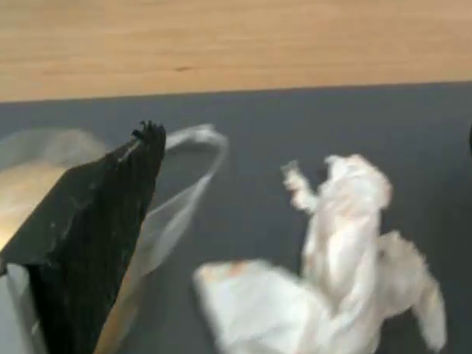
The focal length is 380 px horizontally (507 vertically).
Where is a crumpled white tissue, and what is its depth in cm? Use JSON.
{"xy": [332, 283], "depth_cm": 15.5}
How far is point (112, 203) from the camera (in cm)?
9.3
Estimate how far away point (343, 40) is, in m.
0.31
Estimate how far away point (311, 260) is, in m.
0.18
